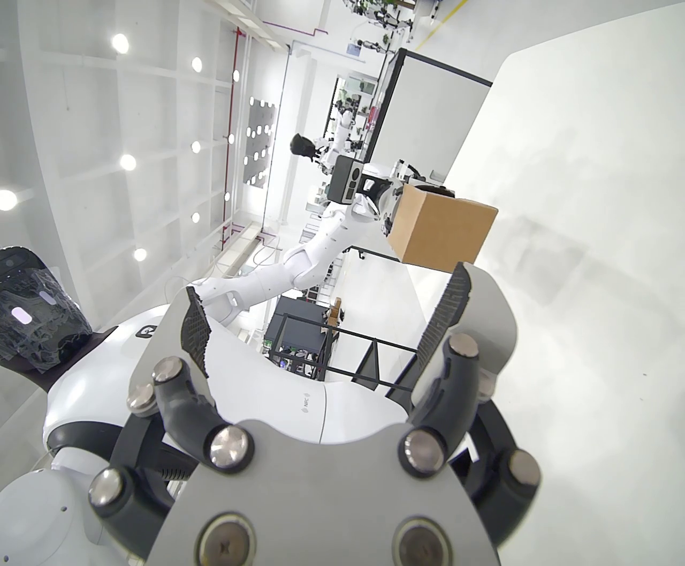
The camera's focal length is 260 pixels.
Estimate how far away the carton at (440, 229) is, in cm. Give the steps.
Physical span ≈ 7.9 cm
Opposite edges: (431, 269), (449, 198)
Apparent span = √((449 - 431)² + (269 - 198)²) = 73 px
Depth = focal length · physical span / apparent span = 260 · 7.9 / 73 = 28.1 cm
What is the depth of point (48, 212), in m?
3.188
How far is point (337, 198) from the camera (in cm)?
37.8
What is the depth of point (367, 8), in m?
4.411
